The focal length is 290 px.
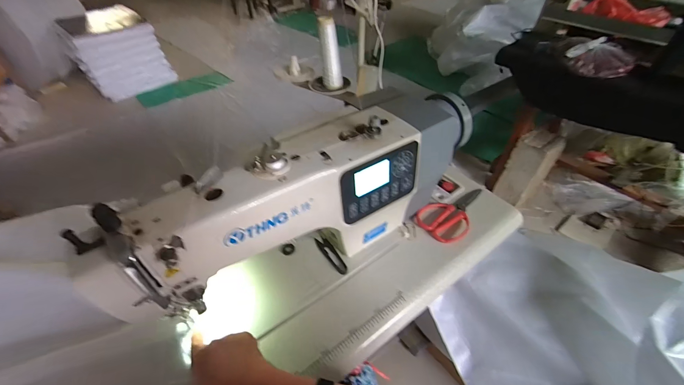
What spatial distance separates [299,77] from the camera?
0.89 m

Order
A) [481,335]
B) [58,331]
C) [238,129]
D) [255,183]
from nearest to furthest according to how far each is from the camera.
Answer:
1. [255,183]
2. [58,331]
3. [481,335]
4. [238,129]

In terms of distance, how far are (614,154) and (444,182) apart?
1.55 metres

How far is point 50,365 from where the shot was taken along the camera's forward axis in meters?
0.40

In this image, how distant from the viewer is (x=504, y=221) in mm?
604

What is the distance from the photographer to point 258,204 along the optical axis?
0.36m

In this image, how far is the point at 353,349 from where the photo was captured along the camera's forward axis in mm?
447

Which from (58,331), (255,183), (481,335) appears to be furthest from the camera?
(481,335)

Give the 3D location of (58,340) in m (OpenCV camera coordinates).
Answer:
(-0.399, 0.209, 0.416)

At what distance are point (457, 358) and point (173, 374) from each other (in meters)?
0.60

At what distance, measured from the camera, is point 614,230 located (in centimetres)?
145.7

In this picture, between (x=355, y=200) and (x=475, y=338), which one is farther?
(x=475, y=338)

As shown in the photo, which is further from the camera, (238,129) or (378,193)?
(238,129)

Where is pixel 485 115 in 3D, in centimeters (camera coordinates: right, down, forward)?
(84.7, -45.5, 174.3)

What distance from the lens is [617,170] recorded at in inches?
62.40

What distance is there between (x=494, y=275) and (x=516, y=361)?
186 mm

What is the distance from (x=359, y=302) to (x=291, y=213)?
0.694 feet

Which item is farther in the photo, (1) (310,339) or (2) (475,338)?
(2) (475,338)

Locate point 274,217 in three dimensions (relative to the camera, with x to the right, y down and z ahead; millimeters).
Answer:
(-87, 32, 380)

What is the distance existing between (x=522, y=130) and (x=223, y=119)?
82.18 inches

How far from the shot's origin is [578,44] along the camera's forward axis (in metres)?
1.10

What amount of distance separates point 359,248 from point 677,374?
0.57 m

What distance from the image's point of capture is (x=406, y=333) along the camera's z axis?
108.0cm
